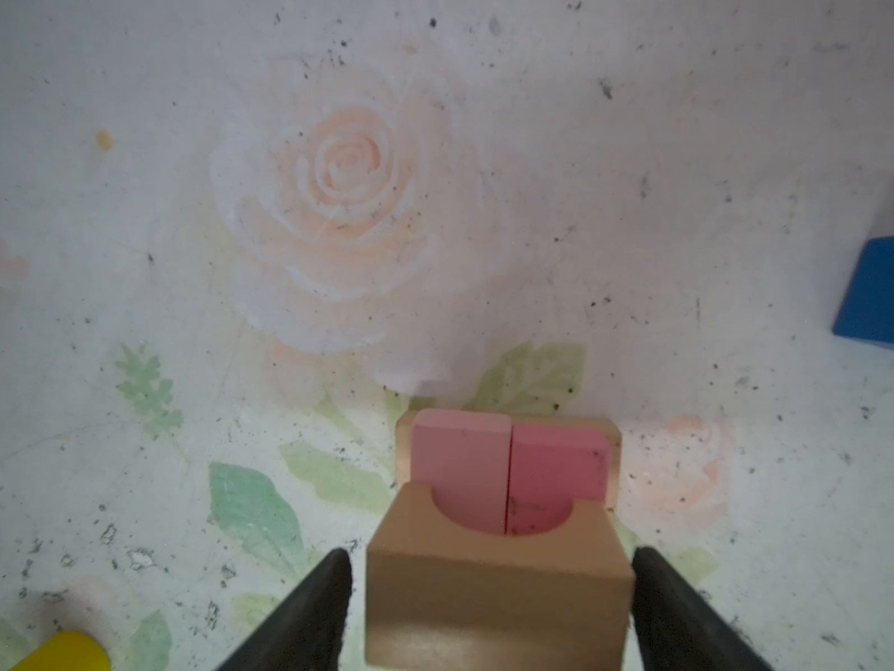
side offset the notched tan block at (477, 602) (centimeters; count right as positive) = -0.2
